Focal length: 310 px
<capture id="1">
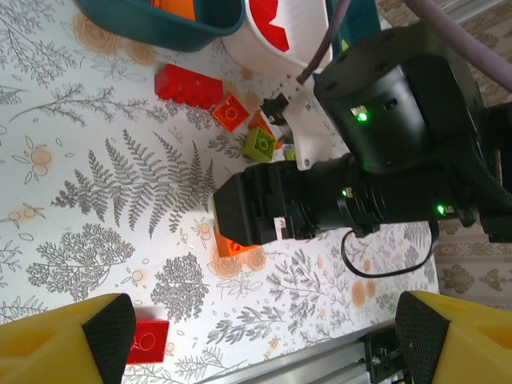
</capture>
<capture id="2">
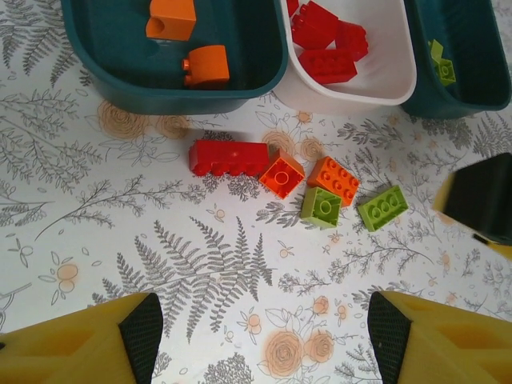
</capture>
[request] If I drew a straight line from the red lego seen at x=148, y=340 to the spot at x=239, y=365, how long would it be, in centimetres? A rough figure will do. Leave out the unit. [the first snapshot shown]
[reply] 12
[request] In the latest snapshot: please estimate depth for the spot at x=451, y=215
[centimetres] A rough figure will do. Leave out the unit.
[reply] 23
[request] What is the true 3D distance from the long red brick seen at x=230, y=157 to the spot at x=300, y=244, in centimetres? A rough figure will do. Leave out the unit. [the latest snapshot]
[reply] 12
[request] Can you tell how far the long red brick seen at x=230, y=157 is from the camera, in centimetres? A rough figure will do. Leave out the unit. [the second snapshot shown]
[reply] 26
